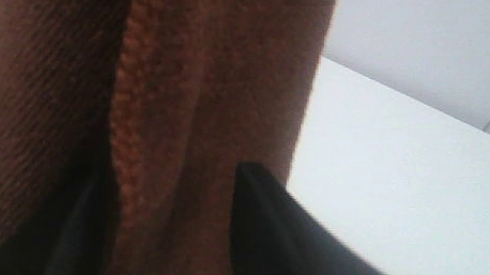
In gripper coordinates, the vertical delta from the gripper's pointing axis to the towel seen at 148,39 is 43 millimeters up.
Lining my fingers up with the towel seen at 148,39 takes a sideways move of 4 millimeters left.
